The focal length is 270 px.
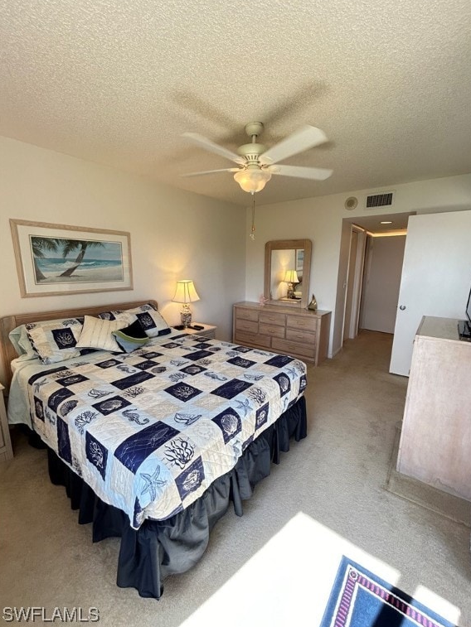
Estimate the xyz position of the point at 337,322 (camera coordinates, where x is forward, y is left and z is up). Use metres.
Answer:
(4.35, -1.66, -0.15)

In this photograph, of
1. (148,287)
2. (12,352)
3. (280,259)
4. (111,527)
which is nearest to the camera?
(111,527)

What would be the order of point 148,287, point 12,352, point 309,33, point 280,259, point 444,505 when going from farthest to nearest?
point 280,259
point 148,287
point 12,352
point 444,505
point 309,33

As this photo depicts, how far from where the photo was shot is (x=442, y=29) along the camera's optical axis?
1.19 m

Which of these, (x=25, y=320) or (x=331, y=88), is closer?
(x=331, y=88)

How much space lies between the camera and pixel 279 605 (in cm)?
123

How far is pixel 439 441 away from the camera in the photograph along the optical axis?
6.05 feet

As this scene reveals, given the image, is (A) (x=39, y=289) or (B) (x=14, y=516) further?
(A) (x=39, y=289)

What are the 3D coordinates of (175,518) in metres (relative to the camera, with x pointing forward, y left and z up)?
(1.27, 0.28, -0.97)

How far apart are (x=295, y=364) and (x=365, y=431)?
0.98 metres

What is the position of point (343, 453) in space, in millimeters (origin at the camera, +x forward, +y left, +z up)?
(2215, -894, -1157)

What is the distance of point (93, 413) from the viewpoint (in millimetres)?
1517

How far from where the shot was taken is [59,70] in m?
1.47

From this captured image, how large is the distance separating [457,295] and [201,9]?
11.6ft

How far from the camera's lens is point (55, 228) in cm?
259

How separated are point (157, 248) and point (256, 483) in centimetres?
284

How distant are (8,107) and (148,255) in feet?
5.79

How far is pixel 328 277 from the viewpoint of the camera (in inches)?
162

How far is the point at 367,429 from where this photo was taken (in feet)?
8.27

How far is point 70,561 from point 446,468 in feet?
7.73

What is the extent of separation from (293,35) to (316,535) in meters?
2.57

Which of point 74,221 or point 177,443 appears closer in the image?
point 177,443

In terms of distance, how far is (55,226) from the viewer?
2591 millimetres
